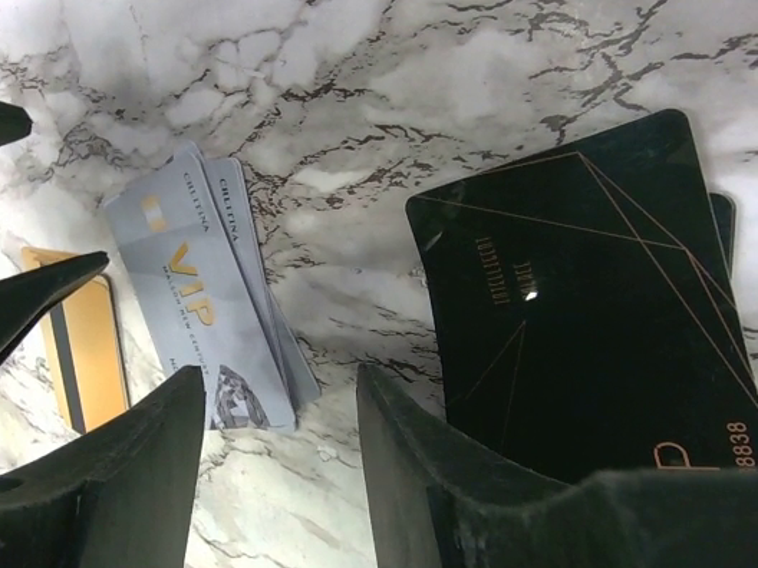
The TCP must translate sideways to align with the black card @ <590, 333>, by 6.2 cm right.
